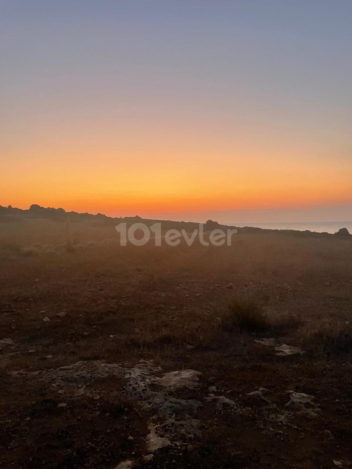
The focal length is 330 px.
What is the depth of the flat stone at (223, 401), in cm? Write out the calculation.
Opposite edges: (208, 396), (237, 410)
Physical size ~ 35.8 cm
Apparent size = sqrt((237 - 208)**2 + (410 - 396)**2) = 32 px
Depth = focal length * physical size / apparent size = 330 * 35.8 / 32 = 369.2 cm
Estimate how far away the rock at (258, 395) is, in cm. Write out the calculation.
Opposite edges: (247, 394), (270, 402)
Physical size ~ 28.0 cm
Apparent size = sqrt((270 - 247)**2 + (402 - 394)**2) = 24 px
Depth = focal length * physical size / apparent size = 330 * 28.0 / 24 = 385.0 cm
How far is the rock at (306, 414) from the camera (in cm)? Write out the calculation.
Opposite edges: (298, 410), (316, 416)
Physical size ~ 19.7 cm
Apparent size = sqrt((316 - 298)**2 + (416 - 410)**2) = 19 px
Depth = focal length * physical size / apparent size = 330 * 19.7 / 19 = 342.2 cm
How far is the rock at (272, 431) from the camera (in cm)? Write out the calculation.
Opposite edges: (263, 429), (283, 433)
Physical size ~ 18.9 cm
Apparent size = sqrt((283 - 263)**2 + (433 - 429)**2) = 20 px
Depth = focal length * physical size / apparent size = 330 * 18.9 / 20 = 311.8 cm
